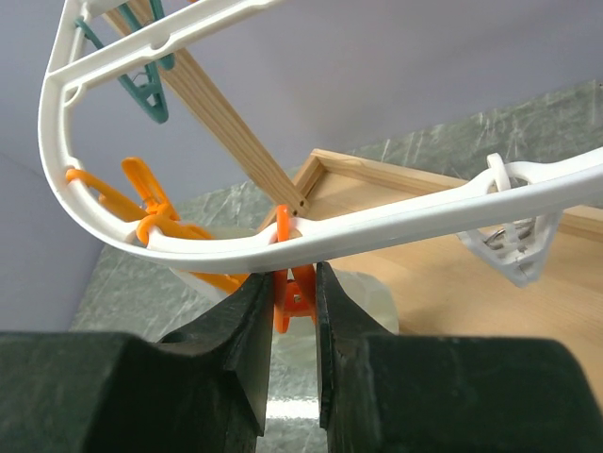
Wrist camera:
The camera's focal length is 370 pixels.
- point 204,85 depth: 0.471 m.
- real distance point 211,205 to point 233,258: 0.760 m.
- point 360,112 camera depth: 0.656 m.
